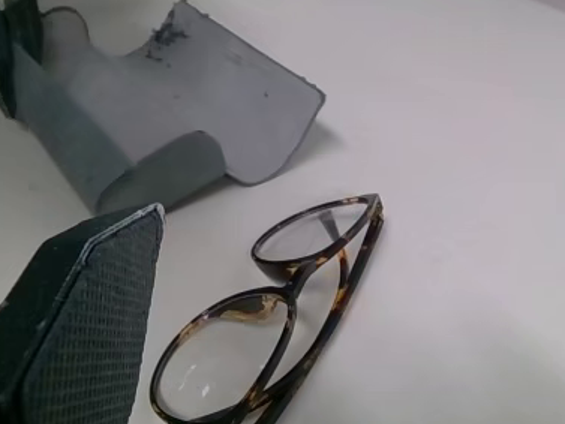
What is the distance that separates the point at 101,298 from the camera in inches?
3.01

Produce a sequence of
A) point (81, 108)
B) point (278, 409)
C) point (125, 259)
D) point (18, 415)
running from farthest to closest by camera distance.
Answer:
point (81, 108), point (278, 409), point (125, 259), point (18, 415)

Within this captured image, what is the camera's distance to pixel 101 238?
8.0cm

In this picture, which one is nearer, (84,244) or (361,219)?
(84,244)

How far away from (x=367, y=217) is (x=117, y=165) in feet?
0.326

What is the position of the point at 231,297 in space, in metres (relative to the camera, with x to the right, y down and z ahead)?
(-0.018, 0.030, 0.210)

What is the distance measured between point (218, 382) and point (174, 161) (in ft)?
0.289

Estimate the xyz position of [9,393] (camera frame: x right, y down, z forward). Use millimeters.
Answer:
(-26, 17, 58)

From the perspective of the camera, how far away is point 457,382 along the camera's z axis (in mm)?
188

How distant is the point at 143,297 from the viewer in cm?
9.4

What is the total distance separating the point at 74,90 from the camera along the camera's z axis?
28.3 centimetres

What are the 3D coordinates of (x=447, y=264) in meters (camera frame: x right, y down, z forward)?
(0.065, 0.021, 0.232)

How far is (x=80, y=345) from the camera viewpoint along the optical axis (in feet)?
0.230

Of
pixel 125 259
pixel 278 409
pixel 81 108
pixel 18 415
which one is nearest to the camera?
pixel 18 415

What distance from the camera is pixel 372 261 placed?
0.759 ft

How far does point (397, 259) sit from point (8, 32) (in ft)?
0.667

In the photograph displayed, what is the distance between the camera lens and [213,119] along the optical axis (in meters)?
0.297

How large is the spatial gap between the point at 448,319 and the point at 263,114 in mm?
137

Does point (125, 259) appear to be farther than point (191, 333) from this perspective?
No

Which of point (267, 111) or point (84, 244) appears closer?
point (84, 244)

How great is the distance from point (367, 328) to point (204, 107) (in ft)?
0.500

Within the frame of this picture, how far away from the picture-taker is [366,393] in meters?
0.185

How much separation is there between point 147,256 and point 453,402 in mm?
125
